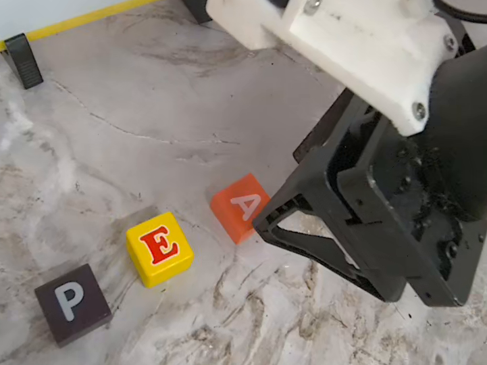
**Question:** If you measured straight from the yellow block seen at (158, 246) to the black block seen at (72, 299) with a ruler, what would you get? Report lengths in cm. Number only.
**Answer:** 5.1

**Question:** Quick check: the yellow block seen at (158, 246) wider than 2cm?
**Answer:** Yes.

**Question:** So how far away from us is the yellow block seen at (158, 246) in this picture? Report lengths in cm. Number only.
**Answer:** 24.9

